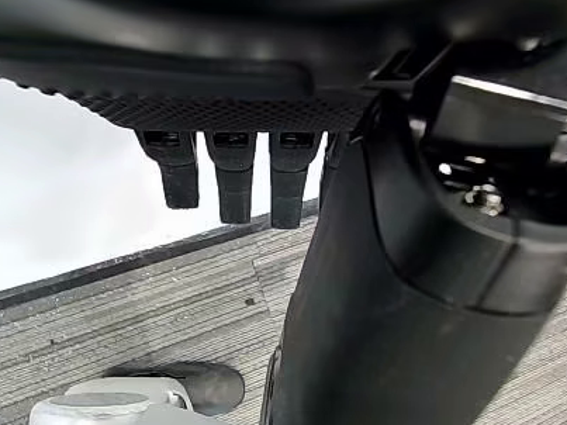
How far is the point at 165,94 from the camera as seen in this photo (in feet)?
0.20

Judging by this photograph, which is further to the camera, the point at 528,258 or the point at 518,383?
the point at 518,383

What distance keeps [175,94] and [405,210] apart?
36mm

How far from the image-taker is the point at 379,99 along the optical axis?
61mm

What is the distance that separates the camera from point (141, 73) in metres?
0.06

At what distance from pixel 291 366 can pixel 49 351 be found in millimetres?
543

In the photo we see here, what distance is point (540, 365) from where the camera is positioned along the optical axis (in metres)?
0.63

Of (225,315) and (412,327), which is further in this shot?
(225,315)

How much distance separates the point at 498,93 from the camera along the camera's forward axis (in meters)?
0.06

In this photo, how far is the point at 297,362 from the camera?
7.7 cm

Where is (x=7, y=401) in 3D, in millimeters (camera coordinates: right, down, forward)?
(-332, 227, 512)

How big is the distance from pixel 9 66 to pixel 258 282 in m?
0.53

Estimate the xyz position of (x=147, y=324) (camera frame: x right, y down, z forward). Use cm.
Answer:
(-17.3, 14.1, 54.0)

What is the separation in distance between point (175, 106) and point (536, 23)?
0.06 metres

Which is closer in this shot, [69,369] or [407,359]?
[407,359]

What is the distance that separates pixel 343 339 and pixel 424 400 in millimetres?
16

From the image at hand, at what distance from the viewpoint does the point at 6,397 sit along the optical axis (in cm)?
51.2

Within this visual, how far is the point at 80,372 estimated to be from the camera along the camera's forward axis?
0.52 metres

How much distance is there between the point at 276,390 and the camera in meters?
0.09

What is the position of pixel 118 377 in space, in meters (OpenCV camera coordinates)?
(-0.197, 0.197, 0.511)

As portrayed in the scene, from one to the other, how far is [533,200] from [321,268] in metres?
0.03
